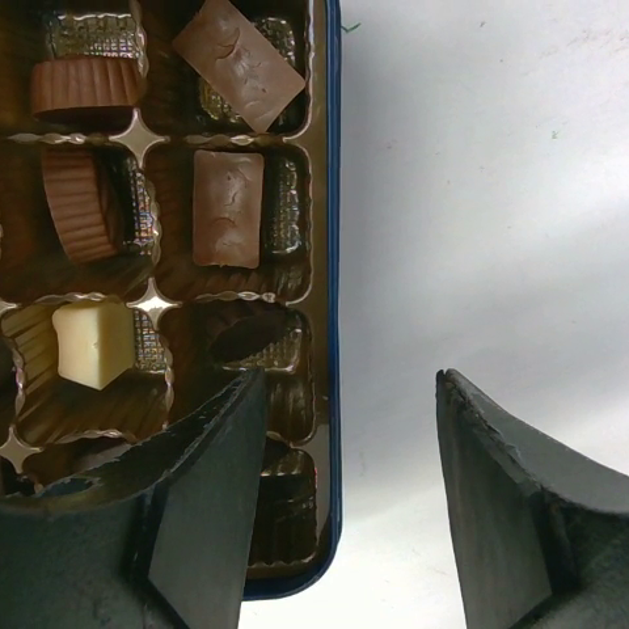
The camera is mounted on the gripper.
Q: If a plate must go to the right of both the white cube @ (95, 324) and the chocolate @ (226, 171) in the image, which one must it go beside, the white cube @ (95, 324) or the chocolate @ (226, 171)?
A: the chocolate
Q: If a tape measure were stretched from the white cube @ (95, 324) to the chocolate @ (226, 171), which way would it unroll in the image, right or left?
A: right
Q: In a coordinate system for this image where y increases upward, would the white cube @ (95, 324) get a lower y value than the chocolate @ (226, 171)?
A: yes
